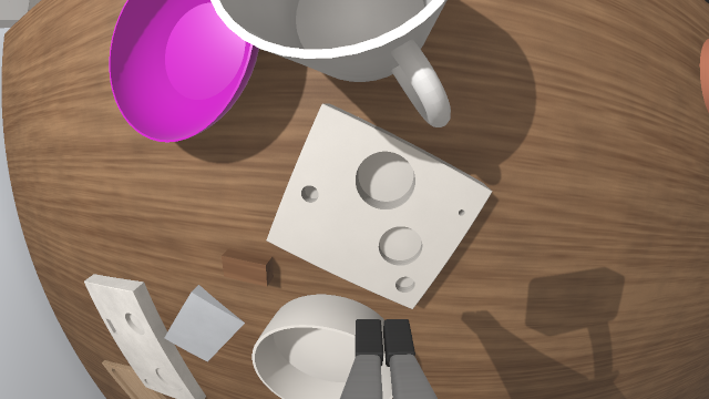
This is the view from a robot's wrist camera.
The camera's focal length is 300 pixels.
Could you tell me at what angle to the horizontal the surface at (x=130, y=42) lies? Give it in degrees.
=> around 64 deg
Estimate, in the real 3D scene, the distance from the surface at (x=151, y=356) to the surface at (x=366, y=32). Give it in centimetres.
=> around 42.9 cm
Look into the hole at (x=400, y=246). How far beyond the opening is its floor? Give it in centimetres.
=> around 0.7 cm
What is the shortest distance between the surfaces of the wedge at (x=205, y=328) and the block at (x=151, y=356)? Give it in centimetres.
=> around 0.6 cm
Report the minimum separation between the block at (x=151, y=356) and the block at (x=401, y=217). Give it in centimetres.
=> around 19.6 cm
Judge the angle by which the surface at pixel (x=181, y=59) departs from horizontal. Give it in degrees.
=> around 0 deg
